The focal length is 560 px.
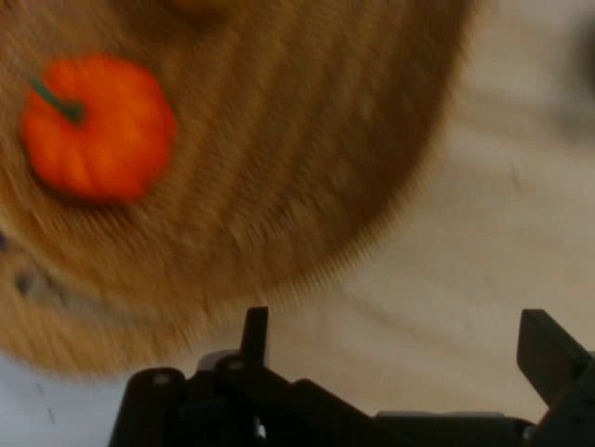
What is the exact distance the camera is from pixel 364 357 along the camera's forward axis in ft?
1.047

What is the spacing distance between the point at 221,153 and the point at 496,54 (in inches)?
6.89

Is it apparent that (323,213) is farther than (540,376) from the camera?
Yes

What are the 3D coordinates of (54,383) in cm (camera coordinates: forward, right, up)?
(33.4, -14.3, -9.4)

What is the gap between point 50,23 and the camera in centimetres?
33.6

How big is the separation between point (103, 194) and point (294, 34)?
0.488ft

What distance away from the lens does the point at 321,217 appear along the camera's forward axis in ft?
1.038

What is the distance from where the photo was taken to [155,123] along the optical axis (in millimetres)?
318

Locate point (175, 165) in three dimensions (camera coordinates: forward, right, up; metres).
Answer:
(0.335, -0.073, 0.034)

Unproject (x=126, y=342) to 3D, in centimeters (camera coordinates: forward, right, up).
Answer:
(29.1, -8.8, -6.1)

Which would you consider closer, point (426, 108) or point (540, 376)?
point (540, 376)

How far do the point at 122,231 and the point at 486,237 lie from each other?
20.8cm

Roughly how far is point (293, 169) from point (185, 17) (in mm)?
117

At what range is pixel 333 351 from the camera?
0.321 meters

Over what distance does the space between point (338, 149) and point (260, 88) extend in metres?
0.062

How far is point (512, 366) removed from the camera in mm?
310

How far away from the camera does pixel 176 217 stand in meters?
0.329

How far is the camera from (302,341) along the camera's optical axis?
0.324 m

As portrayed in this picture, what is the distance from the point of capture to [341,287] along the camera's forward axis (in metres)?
0.327

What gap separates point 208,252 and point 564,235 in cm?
20.1
